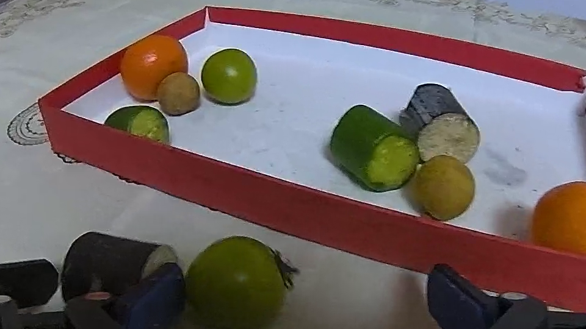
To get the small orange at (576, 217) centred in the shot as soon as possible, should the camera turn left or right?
right
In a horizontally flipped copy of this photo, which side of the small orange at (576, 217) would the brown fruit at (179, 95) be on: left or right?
right
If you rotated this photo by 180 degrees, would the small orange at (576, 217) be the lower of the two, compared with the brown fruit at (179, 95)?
no
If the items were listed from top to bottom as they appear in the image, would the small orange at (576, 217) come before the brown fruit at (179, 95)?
no
